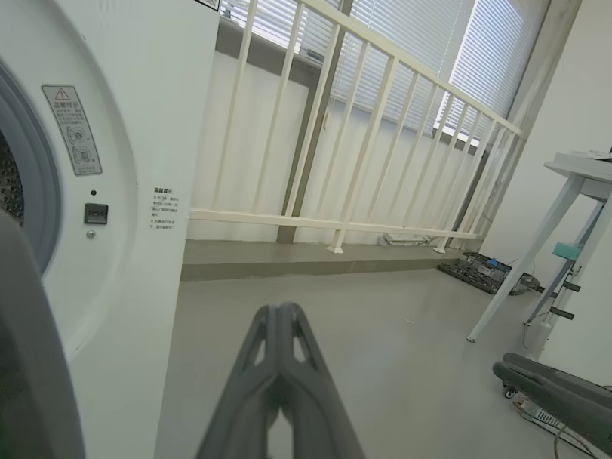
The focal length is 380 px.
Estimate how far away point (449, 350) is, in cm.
130.8
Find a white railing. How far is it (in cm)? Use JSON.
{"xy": [422, 225], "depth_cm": 206.1}
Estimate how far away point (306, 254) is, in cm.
167.8
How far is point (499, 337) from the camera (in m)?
1.521
